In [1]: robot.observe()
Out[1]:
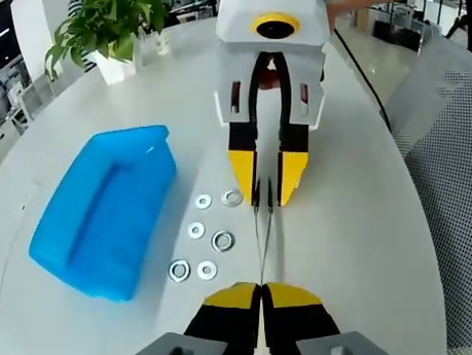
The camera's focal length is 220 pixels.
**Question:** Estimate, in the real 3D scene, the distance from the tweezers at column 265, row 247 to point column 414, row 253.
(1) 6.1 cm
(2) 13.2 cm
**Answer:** 2

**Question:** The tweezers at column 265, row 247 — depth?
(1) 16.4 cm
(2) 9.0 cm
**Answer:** 1

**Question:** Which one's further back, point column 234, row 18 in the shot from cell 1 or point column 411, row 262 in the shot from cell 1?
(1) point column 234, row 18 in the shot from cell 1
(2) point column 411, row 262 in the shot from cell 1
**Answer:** 2

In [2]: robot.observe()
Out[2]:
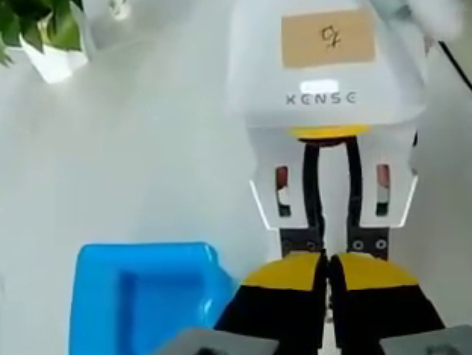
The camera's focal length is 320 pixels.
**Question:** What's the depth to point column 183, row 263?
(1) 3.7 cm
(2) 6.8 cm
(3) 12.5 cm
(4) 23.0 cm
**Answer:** 4

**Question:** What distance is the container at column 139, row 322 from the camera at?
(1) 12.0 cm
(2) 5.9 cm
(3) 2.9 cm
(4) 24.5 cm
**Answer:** 4

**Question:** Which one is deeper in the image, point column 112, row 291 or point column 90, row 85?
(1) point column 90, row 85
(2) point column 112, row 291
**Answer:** 1

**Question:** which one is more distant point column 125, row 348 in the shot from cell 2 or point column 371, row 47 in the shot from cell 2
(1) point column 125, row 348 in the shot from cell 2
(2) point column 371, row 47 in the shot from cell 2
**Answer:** 1

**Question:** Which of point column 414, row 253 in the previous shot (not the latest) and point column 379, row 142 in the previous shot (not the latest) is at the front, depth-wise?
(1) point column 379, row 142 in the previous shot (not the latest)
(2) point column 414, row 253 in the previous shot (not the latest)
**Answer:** 2

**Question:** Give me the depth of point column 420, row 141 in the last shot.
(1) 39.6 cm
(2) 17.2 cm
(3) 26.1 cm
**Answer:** 3

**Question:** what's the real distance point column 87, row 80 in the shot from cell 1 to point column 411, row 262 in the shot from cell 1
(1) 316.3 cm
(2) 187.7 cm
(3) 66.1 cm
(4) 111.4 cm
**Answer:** 4

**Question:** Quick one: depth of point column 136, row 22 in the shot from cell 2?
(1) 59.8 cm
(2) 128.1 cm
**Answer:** 1

